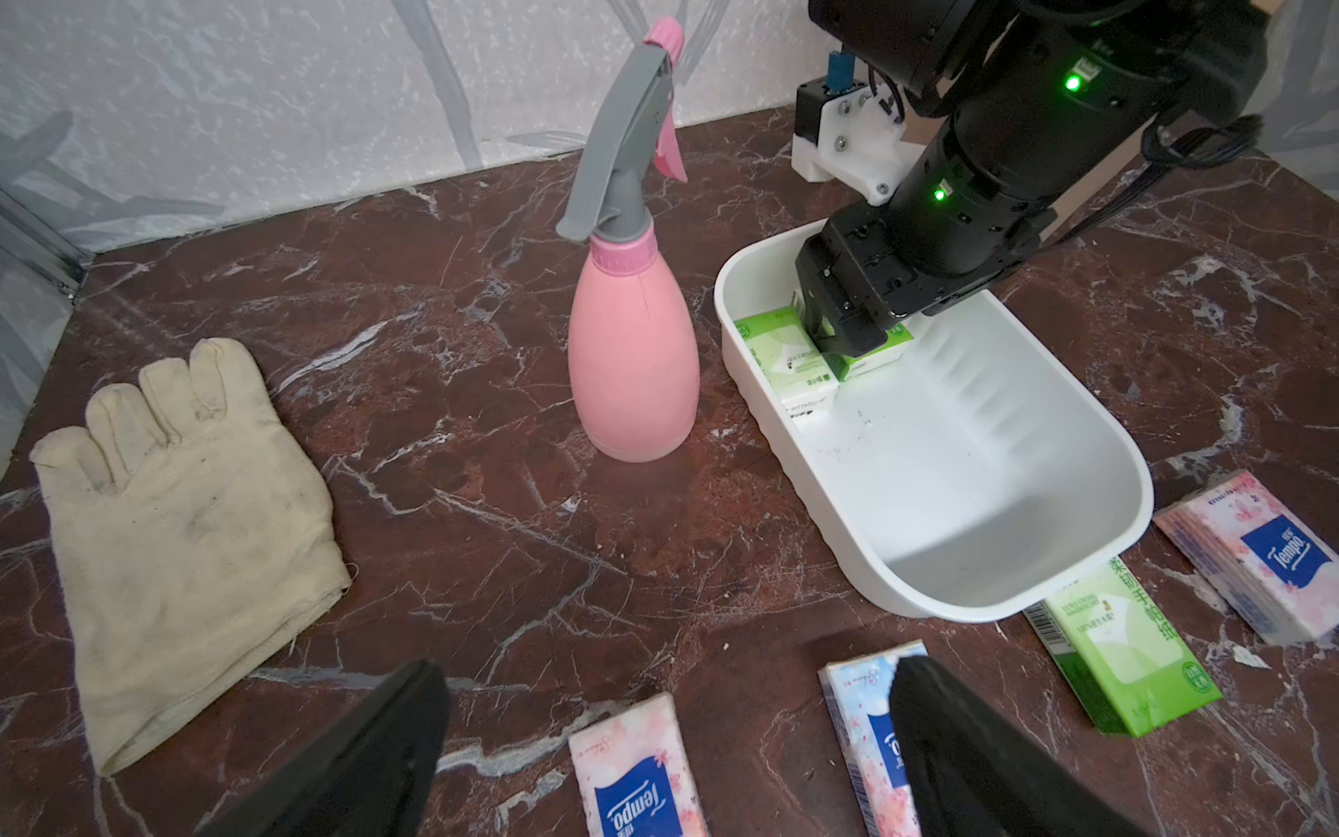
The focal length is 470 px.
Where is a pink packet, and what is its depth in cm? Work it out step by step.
Position in the image: (639, 792)
Edge pixels: (582, 793), (687, 764)
Apparent size = sqrt((687 - 582)^2 + (793 - 764)^2) = 109 px
Real size: about 4.9 cm
Distance = focal length * real size / apparent size = 470 * 4.9 / 109 = 21.1 cm
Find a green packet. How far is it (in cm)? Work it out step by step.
Position in the image: (1132, 669)
Edge pixels: (1071, 686), (1169, 624)
Apparent size = sqrt((1169 - 1071)^2 + (686 - 624)^2) = 116 px
Real size: about 5.7 cm
Distance = focal length * real size / apparent size = 470 * 5.7 / 116 = 23.1 cm
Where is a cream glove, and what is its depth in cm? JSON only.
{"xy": [183, 492], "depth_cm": 30.6}
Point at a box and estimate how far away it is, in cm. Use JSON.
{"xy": [858, 681], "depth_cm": 22.9}
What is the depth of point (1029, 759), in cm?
6.4
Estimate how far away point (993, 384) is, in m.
0.306
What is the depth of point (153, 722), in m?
0.241
